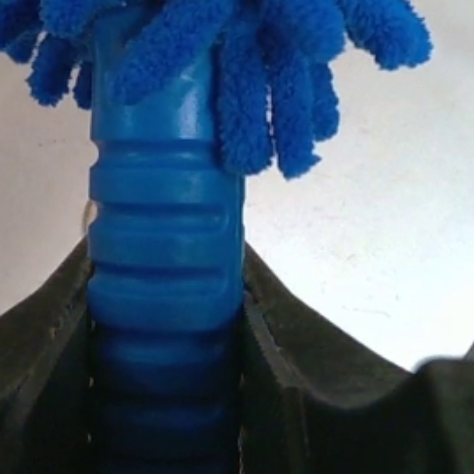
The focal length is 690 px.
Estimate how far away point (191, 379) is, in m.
0.106
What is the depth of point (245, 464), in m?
0.104
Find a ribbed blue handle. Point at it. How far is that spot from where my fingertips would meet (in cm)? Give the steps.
Where the fingertips would meet: at (163, 250), depth ~ 14.9 cm
Ribbed blue handle: at (164, 233), depth ~ 10.7 cm
Ahead = object depth - fingertip depth = 10.7 - 14.9 = -4.2 cm
Right of the fingertips ~ 0.1 cm
Down from the fingertips ~ -0.8 cm
Straight-line distance = sqrt(ahead**2 + right**2 + down**2) = sqrt((-4.2)**2 + 0.1**2 + (-0.8)**2) = 4.3 cm
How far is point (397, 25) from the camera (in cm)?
9.9
